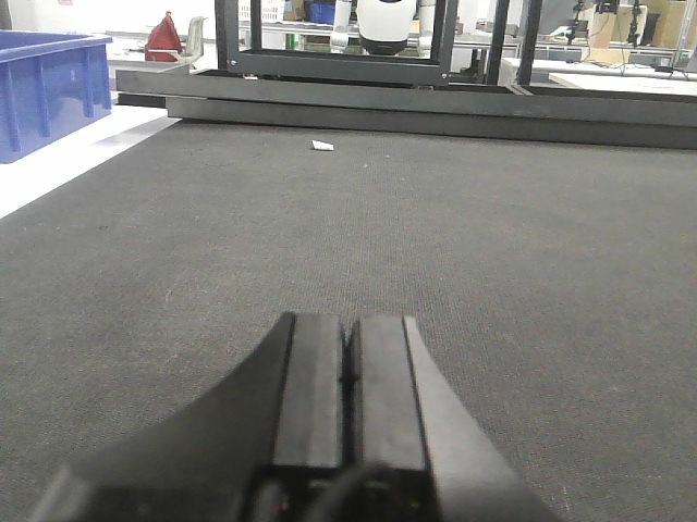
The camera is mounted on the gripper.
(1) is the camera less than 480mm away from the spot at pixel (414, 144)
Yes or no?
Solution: No.
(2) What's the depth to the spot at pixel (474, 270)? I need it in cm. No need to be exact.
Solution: 47cm.
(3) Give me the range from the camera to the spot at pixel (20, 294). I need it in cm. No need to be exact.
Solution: 40cm.
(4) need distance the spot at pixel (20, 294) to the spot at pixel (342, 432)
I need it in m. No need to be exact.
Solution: 0.40m.
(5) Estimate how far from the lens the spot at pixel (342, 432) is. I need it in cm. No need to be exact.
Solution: 8cm.
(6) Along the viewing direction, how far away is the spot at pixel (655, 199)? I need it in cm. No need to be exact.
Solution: 68cm.
